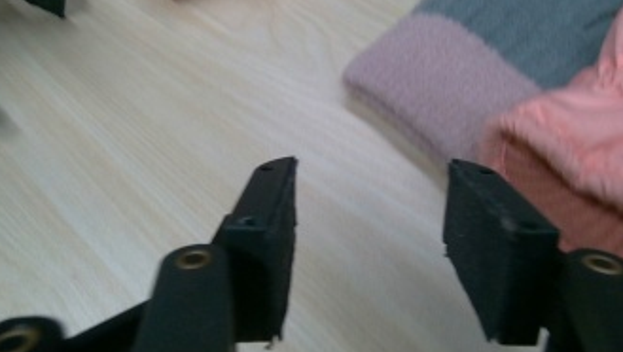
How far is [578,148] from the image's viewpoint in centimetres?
11.8

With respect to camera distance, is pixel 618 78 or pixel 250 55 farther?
pixel 250 55

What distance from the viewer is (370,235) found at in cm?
16.6

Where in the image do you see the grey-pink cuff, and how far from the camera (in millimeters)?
[487,53], 176 millimeters

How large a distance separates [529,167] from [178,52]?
18.3 cm

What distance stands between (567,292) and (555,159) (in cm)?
7.1

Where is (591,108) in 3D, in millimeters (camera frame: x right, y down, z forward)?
(88, -21, 124)

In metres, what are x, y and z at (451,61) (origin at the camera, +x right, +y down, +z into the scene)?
(0.062, -0.051, 0.177)

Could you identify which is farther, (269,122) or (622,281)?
(269,122)

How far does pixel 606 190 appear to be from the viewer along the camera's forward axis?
4.40 inches

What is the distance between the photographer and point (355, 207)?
0.563ft

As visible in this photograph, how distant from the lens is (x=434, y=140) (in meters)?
0.170

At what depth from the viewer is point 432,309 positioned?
0.150 meters

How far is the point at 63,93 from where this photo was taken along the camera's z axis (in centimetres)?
22.6

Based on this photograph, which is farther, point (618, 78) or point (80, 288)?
point (80, 288)

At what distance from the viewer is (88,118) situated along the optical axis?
0.216 meters

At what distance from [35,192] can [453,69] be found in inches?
8.02
